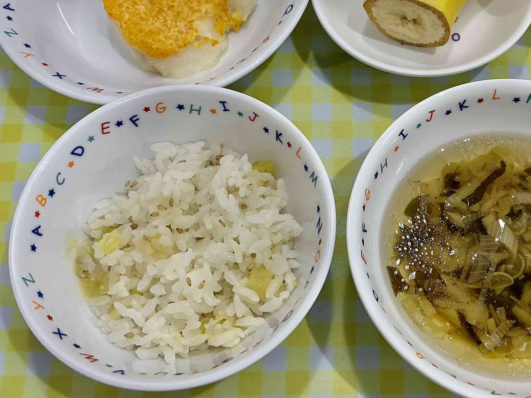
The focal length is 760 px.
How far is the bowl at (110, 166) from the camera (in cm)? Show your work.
Edge pixels: (9, 237), (335, 237)
Actual size ≈ 12.4 cm
Size in pixels = 335 - 9 = 326 px
Depth = focal length × actual size / size in pixels = 760 × 12.4 / 326 = 28.9 cm
